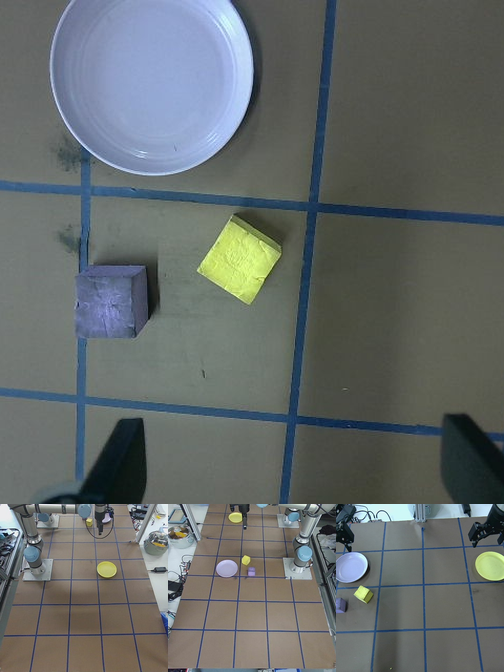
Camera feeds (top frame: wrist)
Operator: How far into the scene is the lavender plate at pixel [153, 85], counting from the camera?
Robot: 0.495 metres
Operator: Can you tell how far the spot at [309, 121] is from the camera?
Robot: 0.496 metres
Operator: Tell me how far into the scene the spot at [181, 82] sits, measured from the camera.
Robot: 0.493 metres
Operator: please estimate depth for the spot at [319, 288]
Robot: 0.524 metres
